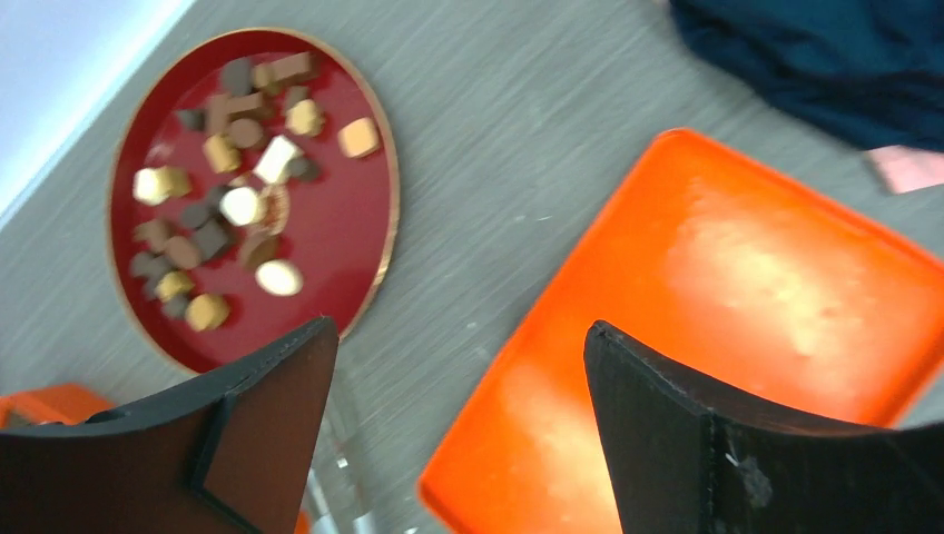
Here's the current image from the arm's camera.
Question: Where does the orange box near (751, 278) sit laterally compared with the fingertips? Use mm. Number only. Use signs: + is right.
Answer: +187

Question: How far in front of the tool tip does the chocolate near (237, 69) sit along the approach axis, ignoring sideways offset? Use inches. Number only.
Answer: 13

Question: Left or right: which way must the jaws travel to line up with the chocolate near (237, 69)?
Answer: left

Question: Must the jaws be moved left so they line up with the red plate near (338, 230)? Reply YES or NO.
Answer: YES.

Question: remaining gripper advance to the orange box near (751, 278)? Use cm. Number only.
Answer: 11

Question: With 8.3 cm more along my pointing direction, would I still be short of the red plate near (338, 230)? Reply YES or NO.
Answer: YES.

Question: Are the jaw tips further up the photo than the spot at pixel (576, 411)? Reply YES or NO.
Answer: YES.

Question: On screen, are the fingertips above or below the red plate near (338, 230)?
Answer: Below.

